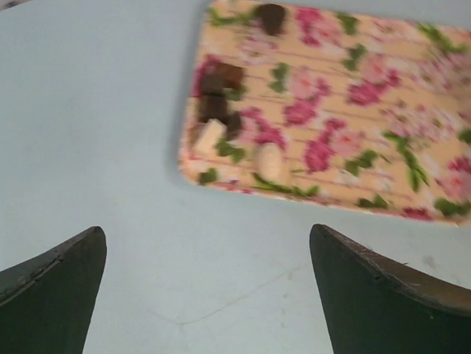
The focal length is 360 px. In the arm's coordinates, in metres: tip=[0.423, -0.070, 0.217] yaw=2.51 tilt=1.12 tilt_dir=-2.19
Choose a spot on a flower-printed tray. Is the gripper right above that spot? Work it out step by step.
Flower-printed tray: pixel (360, 94)
Going straight down, the gripper lands at: (213, 256)
Offset right in the picture ≈ 0.158 m
Offset up in the picture ≈ 0.168 m
Picture right, in the arm's axes = (cos(yaw), sin(yaw)) = (cos(2.51), sin(2.51)) = (-0.807, 0.590)
Picture up, in the arm's axes = (-sin(yaw), cos(yaw)) = (-0.590, -0.807)
Move = offset right * picture right + offset up * picture up = 0.158 * (-0.807, 0.590) + 0.168 * (-0.590, -0.807) = (-0.227, -0.042) m
Target = tip + move = (0.423, -0.070) + (-0.227, -0.042) = (0.196, -0.112) m
Length of the move = sqrt((-0.227)^2 + (-0.042)^2) = 0.231 m
Lined up (within 0.02 m)? 0.231 >= 0.02, so no
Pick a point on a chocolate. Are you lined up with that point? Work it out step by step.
Chocolate: pixel (230, 73)
Going straight down, the gripper lands at: (213, 256)
Offset right in the picture ≈ 0.020 m
Offset up in the picture ≈ 0.189 m
Picture right, in the arm's axes = (cos(yaw), sin(yaw)) = (cos(2.51), sin(2.51)) = (-0.807, 0.590)
Picture up, in the arm's axes = (-sin(yaw), cos(yaw)) = (-0.590, -0.807)
Move = offset right * picture right + offset up * picture up = 0.020 * (-0.807, 0.590) + 0.189 * (-0.590, -0.807) = (-0.128, -0.141) m
Target = tip + move = (0.423, -0.070) + (-0.128, -0.141) = (0.295, -0.211) m
Length of the move = sqrt((-0.128)^2 + (-0.141)^2) = 0.190 m
Lined up (within 0.02 m)? 0.190 >= 0.02, so no
